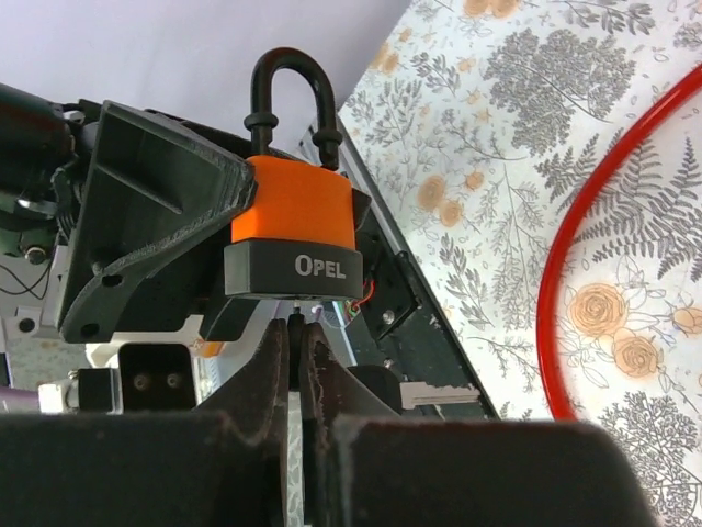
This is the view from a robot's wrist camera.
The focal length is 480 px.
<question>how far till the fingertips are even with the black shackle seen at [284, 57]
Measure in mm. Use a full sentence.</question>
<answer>The along-axis distance from the fingertips to the black shackle seen at [284, 57] works out to 73 millimetres.</answer>
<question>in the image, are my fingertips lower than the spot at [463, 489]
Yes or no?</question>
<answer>No.</answer>
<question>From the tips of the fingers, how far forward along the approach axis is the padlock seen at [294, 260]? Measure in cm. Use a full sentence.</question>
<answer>Depth-wise, along the approach, the padlock seen at [294, 260] lies in front of the fingers by 0.5 centimetres.</answer>
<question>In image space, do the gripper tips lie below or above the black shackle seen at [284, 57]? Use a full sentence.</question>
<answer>In the image, the gripper tips are below the black shackle seen at [284, 57].</answer>
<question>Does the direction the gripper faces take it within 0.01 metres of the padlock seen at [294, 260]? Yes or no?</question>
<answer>No.</answer>
